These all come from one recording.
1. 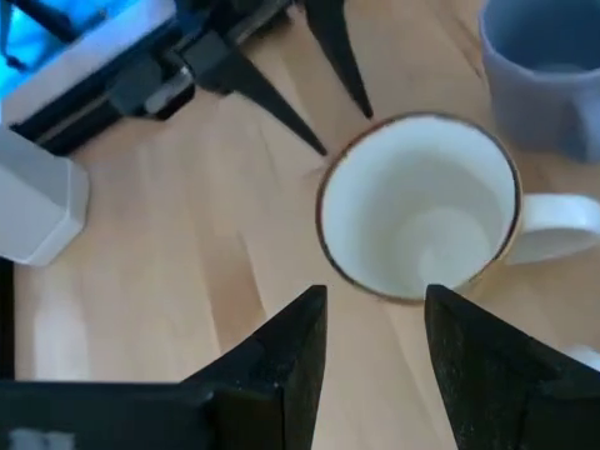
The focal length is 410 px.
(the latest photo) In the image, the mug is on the right.
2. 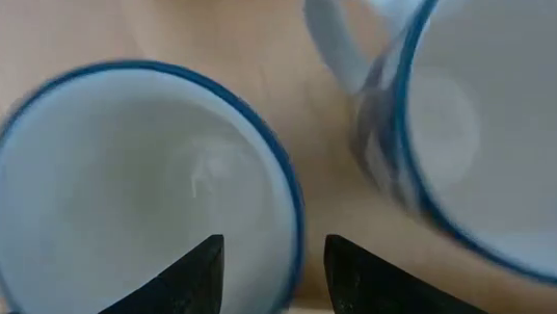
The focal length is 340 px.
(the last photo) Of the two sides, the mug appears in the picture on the right.
